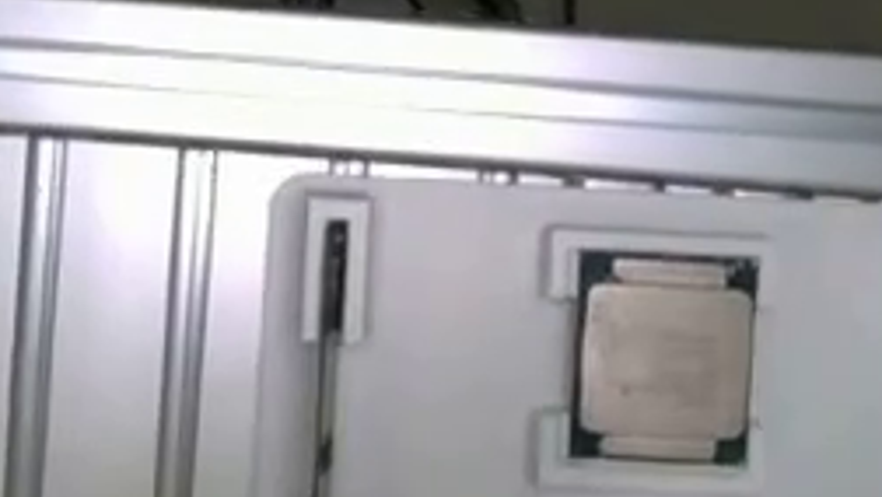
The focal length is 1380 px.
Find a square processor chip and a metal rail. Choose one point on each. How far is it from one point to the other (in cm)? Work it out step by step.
Square processor chip: at (663, 362), depth ≈ 34.3 cm
Metal rail: at (246, 36), depth ≈ 36.3 cm
Offset across the image ≈ 13.3 cm
Depth offset = 36.3 - 34.3 = 2.0 cm
Total distance = √(offset across the image² + depth offset²) = √(13.3² + 2.0²) = 13.4 cm
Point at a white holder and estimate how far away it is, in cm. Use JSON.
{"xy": [425, 439], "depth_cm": 35.5}
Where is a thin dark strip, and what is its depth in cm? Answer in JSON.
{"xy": [327, 460], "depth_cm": 35.4}
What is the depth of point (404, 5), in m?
1.134
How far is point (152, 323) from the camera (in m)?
0.362
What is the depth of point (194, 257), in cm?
36.2
